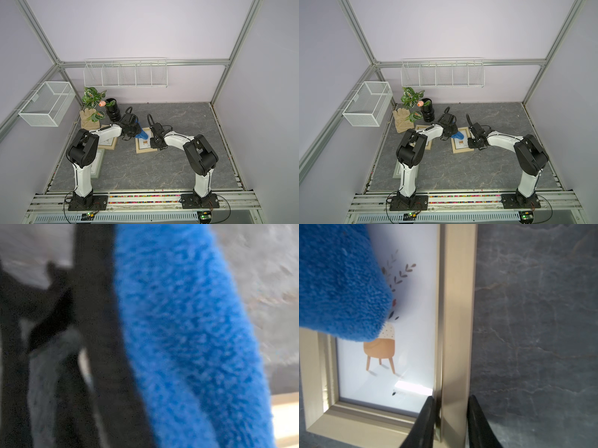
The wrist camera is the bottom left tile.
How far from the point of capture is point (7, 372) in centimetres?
10.0

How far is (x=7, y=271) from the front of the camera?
0.332ft

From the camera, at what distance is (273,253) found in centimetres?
14.5

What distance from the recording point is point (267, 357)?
14.1cm

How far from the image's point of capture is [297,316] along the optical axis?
0.150 m

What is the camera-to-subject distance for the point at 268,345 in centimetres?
14.2
